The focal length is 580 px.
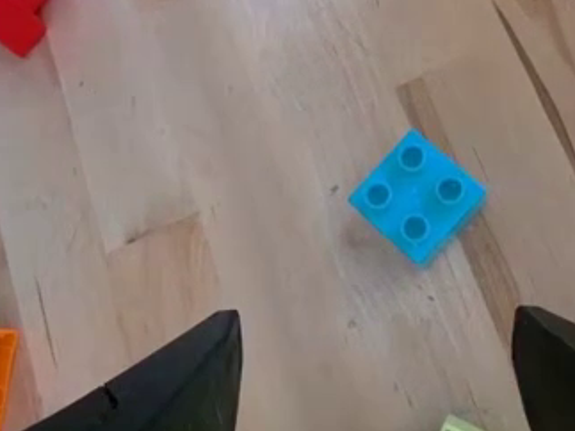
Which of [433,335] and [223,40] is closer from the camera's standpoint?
[433,335]

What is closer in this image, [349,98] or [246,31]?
[349,98]

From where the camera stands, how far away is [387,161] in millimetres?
187

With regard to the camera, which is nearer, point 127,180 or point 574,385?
point 574,385

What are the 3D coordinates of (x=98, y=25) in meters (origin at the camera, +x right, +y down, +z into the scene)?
(-0.082, -0.083, 0.264)

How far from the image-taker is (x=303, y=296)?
0.689 feet

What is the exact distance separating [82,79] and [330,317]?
15.2cm

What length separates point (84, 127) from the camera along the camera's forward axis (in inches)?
10.10

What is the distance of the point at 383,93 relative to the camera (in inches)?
8.43

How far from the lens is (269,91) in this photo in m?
0.230

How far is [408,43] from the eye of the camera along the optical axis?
21.5 centimetres

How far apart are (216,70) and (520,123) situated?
0.120 m

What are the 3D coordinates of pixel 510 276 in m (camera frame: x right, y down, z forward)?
(0.074, 0.020, 0.187)

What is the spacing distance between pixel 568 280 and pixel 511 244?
0.070 feet

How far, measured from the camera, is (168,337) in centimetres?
22.5

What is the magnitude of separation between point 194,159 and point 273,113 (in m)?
0.037

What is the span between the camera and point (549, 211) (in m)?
0.187

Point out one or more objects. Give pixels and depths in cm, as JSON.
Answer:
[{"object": "blue block", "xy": [417, 193], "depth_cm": 18.2}]
